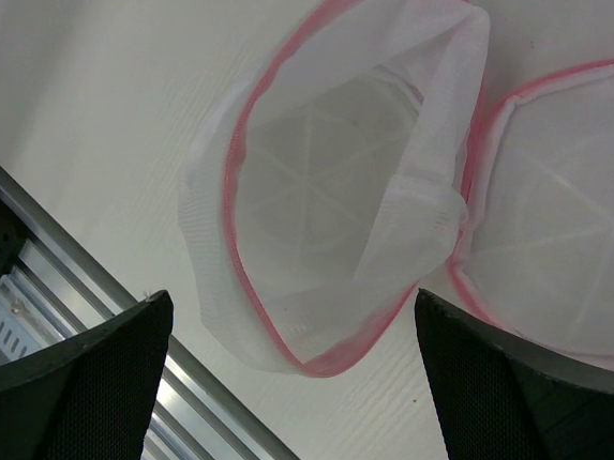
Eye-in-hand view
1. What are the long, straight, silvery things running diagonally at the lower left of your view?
Metal rails
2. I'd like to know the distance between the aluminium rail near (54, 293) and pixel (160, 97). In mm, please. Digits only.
195
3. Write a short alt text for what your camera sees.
Two sheer white mesh items with pink edging lie on a pale surface beside metal rails, with a dark gripper finger at each side.
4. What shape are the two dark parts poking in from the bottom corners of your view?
They are long and blocky, narrowing towards their tips.
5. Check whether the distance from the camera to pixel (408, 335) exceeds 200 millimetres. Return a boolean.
true
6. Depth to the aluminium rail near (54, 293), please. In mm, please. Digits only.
353
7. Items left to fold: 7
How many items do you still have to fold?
You told me there are 7 items left to fold.
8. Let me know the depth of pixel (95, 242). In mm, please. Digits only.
335
